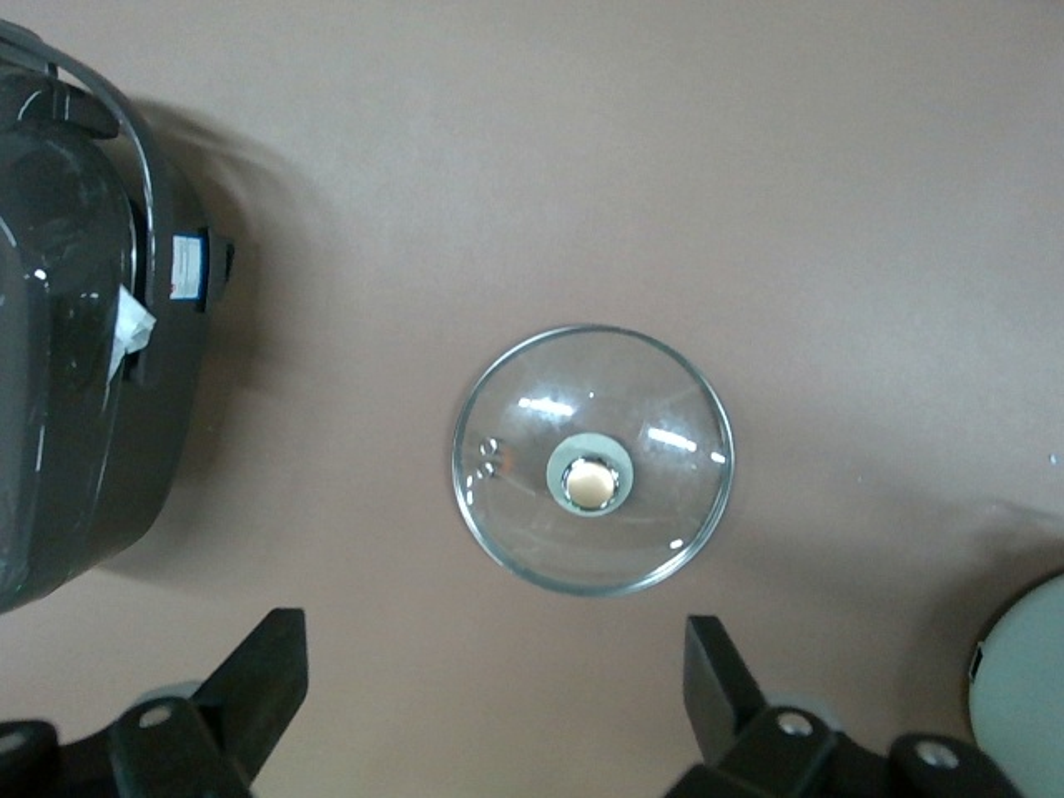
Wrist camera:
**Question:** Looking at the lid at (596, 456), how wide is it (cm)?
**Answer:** ~24.1 centimetres.

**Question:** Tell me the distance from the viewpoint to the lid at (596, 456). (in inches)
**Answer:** ~20.4 inches.

